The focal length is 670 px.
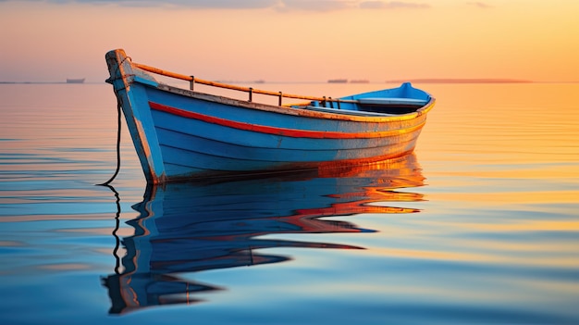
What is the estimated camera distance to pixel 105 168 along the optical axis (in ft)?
47.2

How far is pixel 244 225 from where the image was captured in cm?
840

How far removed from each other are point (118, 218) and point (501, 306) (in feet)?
17.3

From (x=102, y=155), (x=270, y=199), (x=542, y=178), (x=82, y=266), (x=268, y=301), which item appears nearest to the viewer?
(x=268, y=301)

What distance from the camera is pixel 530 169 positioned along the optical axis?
14.3 meters

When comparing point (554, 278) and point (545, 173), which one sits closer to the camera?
point (554, 278)

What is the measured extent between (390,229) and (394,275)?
213 centimetres

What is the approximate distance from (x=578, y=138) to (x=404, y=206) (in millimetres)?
14250

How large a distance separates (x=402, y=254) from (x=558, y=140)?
16082 mm

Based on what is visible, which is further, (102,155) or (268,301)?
(102,155)

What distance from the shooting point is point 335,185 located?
12133 millimetres

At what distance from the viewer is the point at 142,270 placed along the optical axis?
615cm

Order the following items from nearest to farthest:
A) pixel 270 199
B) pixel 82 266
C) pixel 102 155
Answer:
pixel 82 266 < pixel 270 199 < pixel 102 155

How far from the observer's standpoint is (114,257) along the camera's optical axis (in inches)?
262

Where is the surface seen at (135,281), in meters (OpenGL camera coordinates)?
(-1.33, -1.03, -5.80)

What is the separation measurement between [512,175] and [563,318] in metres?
8.85

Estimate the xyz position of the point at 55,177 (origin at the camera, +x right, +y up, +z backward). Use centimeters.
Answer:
(-444, -28, -1275)

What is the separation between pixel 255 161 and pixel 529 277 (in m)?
7.09

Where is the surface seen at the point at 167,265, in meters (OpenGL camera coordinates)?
(-1.15, -0.97, -6.34)

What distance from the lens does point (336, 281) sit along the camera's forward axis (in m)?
5.91

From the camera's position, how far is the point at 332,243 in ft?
24.2

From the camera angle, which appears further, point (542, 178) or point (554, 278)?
point (542, 178)

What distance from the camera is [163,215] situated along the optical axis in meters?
9.07
